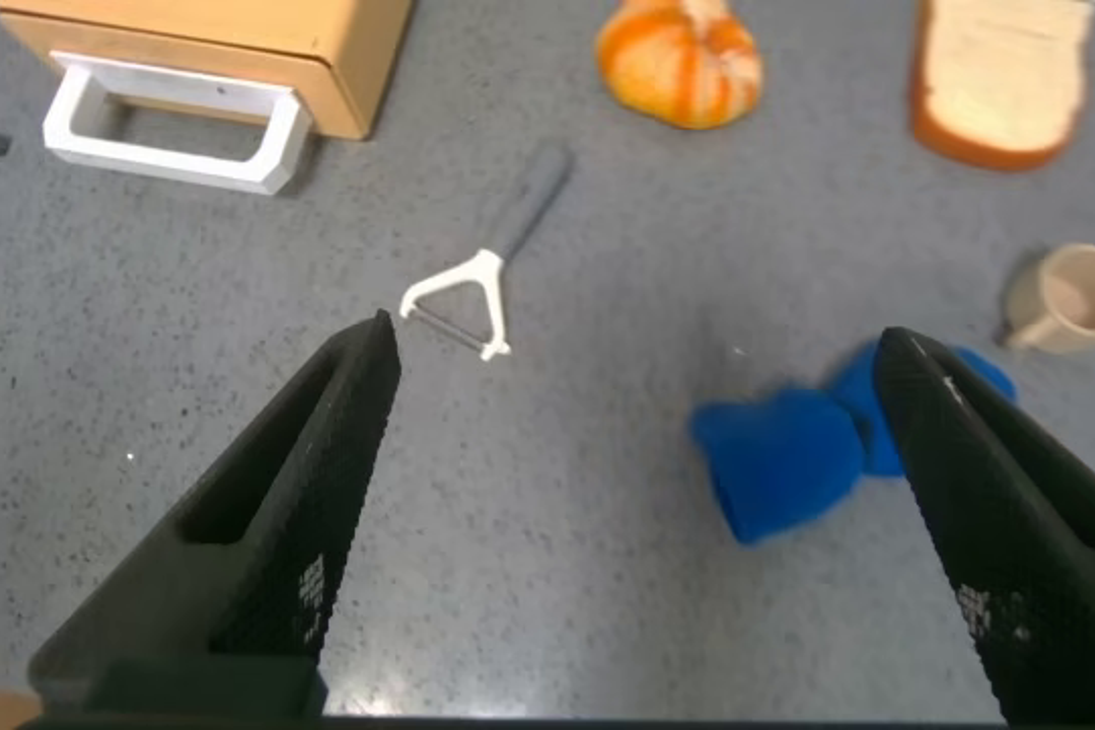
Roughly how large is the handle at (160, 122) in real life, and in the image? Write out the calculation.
True span ≈ 15.1 cm
Endpoints: (51, 105), (304, 145)
Apparent span = sqrt((304 - 51)^2 + (145 - 105)^2) = 256 px
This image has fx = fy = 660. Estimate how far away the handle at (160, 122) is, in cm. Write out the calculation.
Distance = focal length * true span / apparent span = 660 * 15.1 / 256 = 38.9 cm
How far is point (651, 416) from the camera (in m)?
0.380
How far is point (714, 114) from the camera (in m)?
0.415
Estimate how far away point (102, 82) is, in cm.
39.9
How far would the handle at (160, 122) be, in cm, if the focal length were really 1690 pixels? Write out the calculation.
Distance = focal length * true span / apparent span = 1690 * 15.1 / 256 = 99.7 cm
